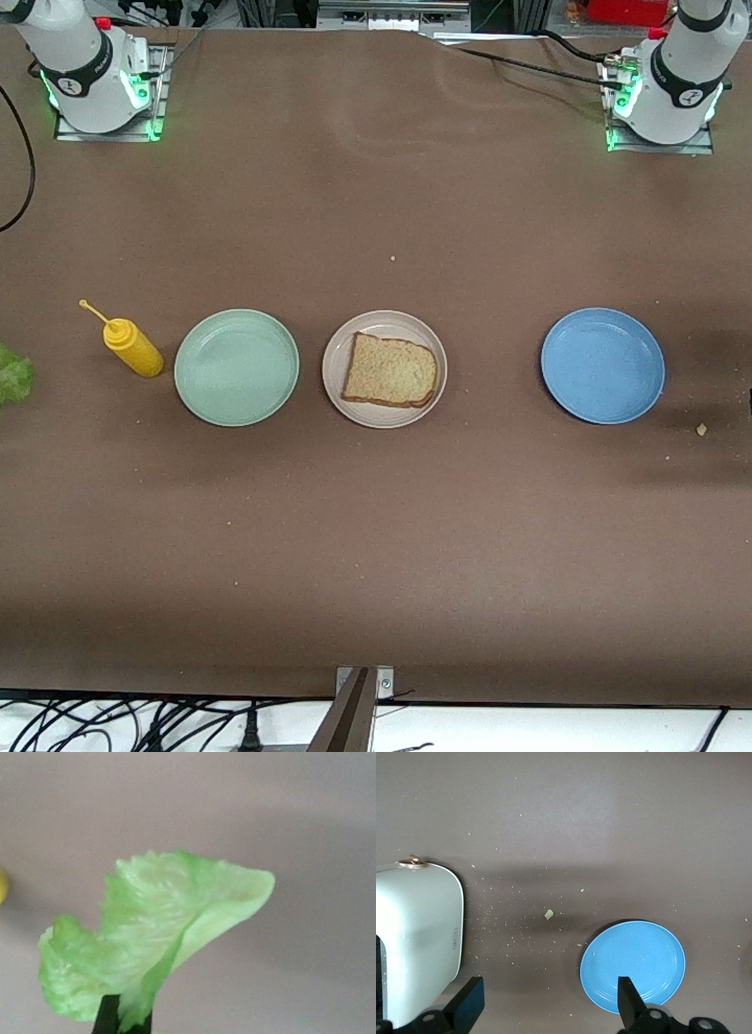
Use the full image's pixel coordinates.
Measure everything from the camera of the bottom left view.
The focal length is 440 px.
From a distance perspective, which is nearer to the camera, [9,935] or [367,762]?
[367,762]

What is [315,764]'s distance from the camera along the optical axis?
0.323 metres

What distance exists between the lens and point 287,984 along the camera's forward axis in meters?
0.426

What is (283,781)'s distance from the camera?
33.0cm

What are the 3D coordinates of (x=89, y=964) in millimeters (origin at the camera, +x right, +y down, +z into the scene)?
(-32, 24, 145)

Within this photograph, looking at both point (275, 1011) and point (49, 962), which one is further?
point (275, 1011)

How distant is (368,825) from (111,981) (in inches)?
10.64

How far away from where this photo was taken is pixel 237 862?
0.364m

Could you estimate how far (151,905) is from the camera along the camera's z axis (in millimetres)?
140

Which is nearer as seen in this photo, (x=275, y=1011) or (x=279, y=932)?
(x=279, y=932)

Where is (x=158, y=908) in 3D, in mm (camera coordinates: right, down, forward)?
(-10, 5, 140)

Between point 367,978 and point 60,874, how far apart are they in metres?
0.292

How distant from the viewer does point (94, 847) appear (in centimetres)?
36.2

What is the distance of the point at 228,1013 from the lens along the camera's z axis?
1.468ft

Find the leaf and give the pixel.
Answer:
(149, 929)

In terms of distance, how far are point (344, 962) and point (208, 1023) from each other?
0.475ft

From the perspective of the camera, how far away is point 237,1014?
44.8 cm

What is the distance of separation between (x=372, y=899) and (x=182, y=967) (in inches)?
6.94
